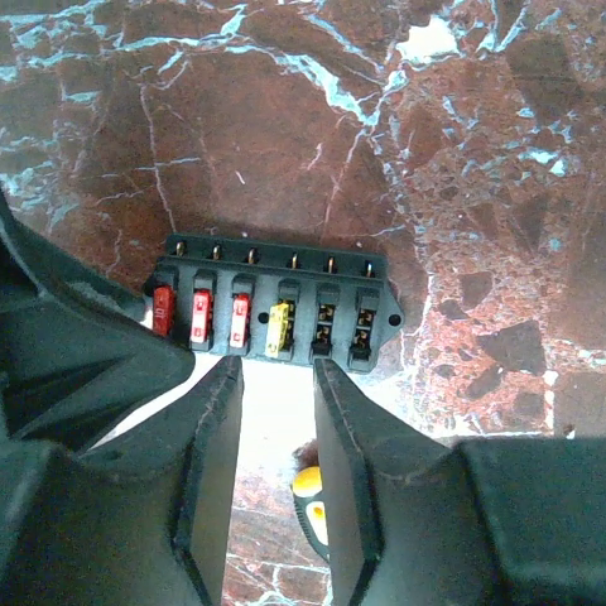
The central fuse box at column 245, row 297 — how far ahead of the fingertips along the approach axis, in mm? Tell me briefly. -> 47 millimeters ahead.
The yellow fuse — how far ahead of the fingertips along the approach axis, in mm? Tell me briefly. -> 43 millimeters ahead.
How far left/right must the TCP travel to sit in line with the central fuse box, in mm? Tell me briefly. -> 9 millimeters left or so.
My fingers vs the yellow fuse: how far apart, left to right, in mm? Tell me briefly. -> Roughly 5 millimeters right.
